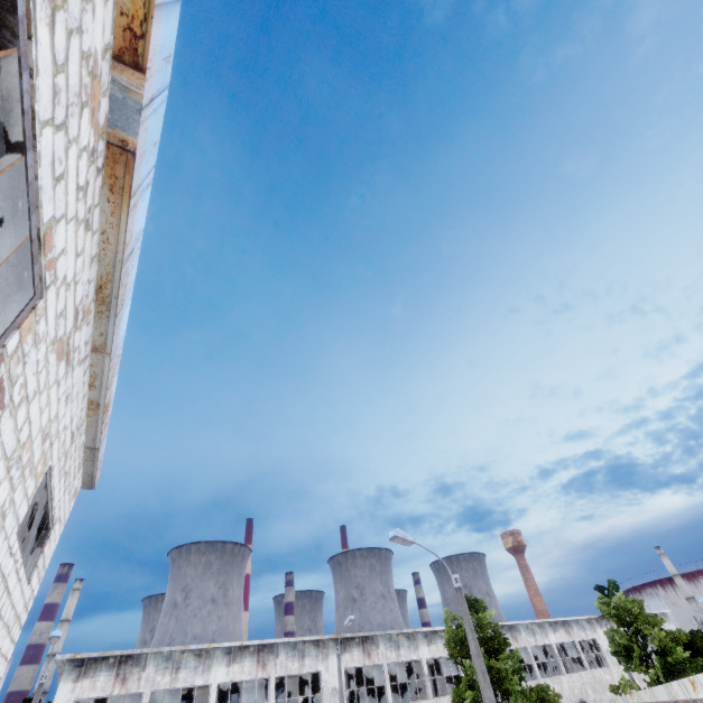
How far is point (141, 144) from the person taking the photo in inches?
166

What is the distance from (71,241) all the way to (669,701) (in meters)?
20.3

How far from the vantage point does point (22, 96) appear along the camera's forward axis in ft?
7.83

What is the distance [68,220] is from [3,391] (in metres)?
1.77

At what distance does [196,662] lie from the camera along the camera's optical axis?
24.4 m

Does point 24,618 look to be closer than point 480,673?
Yes

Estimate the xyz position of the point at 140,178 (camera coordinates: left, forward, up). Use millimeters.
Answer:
(2741, 4657, 2241)

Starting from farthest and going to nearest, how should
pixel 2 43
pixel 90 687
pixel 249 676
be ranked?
pixel 249 676
pixel 90 687
pixel 2 43

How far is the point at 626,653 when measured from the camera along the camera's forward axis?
875 inches

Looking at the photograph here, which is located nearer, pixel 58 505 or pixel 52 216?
pixel 52 216

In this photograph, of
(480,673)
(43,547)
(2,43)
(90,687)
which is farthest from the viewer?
(90,687)

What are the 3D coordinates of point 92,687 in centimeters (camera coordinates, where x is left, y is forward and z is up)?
(1565, 2147, -2031)

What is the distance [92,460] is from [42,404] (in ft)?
16.6

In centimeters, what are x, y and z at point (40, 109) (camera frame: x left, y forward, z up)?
(224, 258, 174)

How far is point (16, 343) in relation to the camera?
327cm

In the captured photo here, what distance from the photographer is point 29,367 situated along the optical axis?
3726mm

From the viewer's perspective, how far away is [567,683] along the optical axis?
3688 centimetres

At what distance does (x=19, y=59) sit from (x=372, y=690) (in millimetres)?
66158

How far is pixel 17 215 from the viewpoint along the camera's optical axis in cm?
291

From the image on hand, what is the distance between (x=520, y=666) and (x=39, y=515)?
20007mm

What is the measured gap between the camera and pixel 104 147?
401cm

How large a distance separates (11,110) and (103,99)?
1492 millimetres

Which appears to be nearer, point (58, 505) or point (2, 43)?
point (2, 43)
